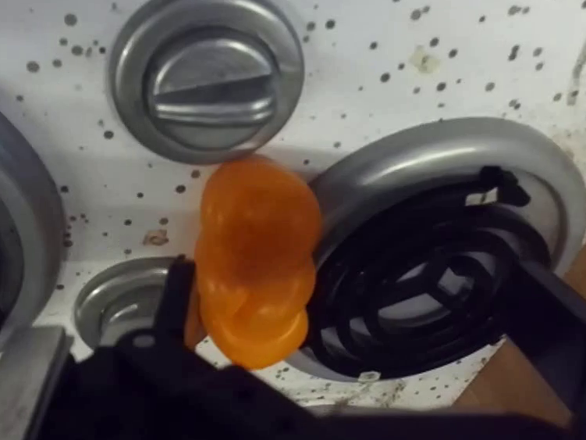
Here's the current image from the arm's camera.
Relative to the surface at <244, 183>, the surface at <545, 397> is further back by 96 mm.
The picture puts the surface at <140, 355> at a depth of 103 mm.
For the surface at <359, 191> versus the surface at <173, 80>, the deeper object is the surface at <359, 191>.
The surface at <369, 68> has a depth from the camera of 159 mm.
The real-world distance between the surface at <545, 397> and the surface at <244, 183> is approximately 174 mm.
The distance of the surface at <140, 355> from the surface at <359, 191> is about 91 mm.
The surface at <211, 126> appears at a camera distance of 151 mm.
